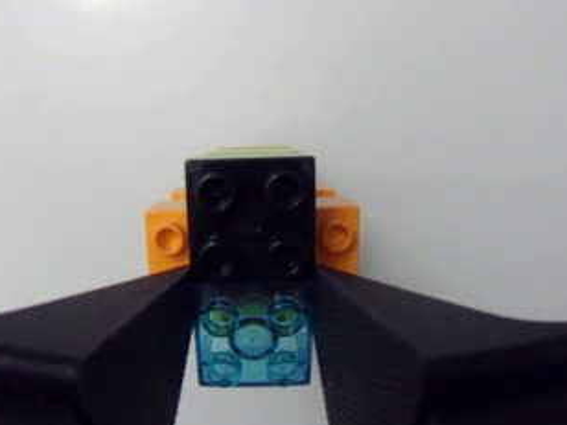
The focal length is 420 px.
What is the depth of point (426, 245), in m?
0.216
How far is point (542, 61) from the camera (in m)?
0.206
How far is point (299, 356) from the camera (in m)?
0.105
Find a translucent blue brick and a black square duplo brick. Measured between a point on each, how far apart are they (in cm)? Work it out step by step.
Translucent blue brick: pixel (251, 317), depth: about 10.5 cm
Black square duplo brick: pixel (251, 192), depth: about 10.5 cm
Offset in the image plane: about 3.3 cm
Depth offset = 10.5 - 10.5 = 0.0 cm
Total distance = sqrt(offset in the image plane^2 + depth offset^2) = sqrt(3.3^2 + 0.0^2) = 3.3 cm
